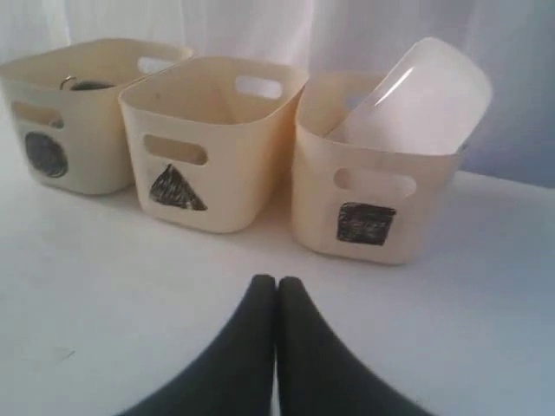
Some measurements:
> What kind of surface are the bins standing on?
A plain white surface
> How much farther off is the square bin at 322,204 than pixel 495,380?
roughly 9.1 cm
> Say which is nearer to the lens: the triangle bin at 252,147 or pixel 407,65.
the triangle bin at 252,147
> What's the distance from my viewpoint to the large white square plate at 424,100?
roughly 52.5 cm
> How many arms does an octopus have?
Eight
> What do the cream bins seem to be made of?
Plastic
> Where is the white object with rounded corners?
It is leaning inside the bin on the right.
